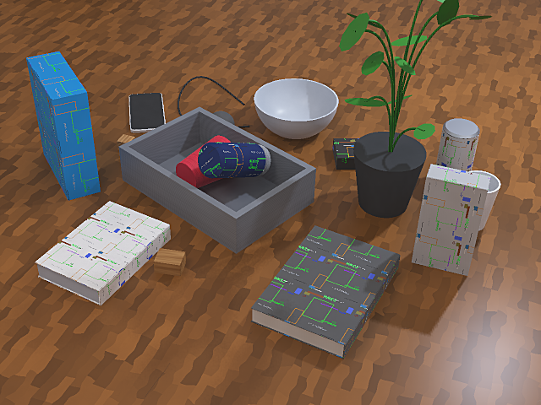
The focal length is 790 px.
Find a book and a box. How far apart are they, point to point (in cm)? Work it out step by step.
Book: pixel (103, 252), depth ≈ 127.0 cm
Box: pixel (64, 124), depth ≈ 133.7 cm
Gap in the image plane ≈ 22.7 cm
Depth gap = 133.7 − 127.0 = 6.7 cm
Total distance = √(gap in the image plane² + depth gap²) = √(22.7² + 6.7²) = 23.7 cm
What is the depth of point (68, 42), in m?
1.93
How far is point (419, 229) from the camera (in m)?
1.27
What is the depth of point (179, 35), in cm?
197.5
